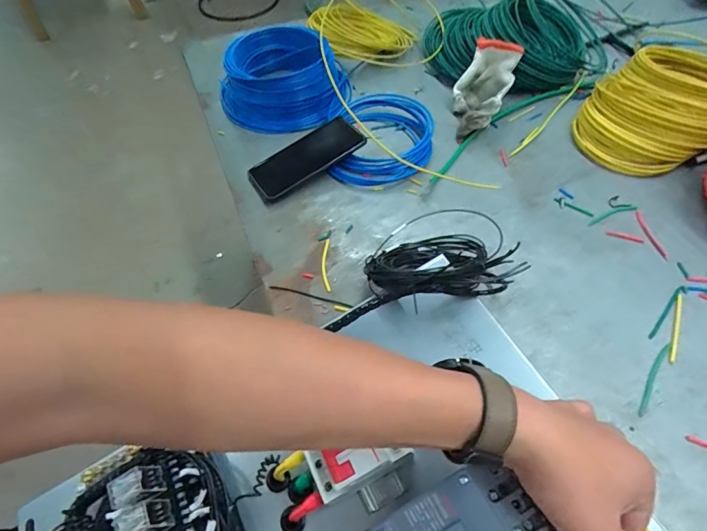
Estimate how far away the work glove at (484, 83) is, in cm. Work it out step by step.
Edge pixels: (509, 42), (459, 142)
Actual span ≈ 17.7 cm
Span in pixels = √((509 − 459)² + (142 − 42)²) = 112 px
Focal length ≈ 420 px
Distance from the camera = focal length × actual span / span in pixels = 420 × 17.7 / 112 = 66.4 cm
